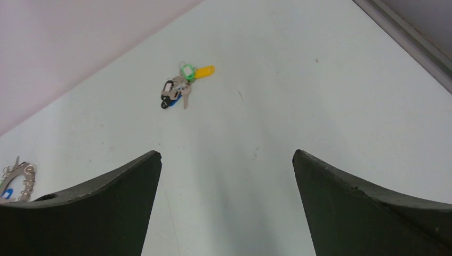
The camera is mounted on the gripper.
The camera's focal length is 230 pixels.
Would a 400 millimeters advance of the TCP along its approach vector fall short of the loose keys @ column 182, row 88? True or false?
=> false
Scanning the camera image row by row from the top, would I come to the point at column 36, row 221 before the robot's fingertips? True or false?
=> false
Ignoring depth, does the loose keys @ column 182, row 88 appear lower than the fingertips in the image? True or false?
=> false
